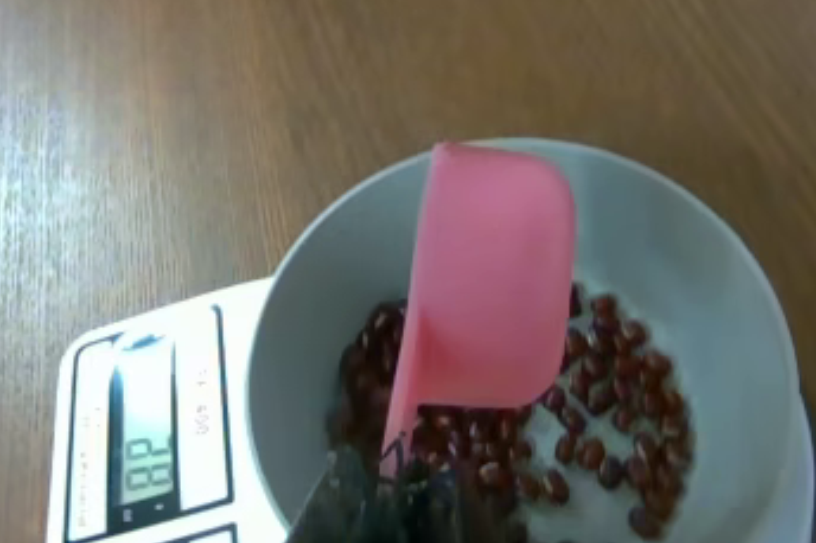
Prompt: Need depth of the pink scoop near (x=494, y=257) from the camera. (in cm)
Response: approximately 11.2 centimetres

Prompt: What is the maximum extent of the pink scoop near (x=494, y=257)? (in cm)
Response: approximately 3.9 centimetres

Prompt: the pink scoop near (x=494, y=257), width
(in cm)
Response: approximately 2.4 centimetres

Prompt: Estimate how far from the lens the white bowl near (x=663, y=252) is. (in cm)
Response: approximately 20.0 centimetres

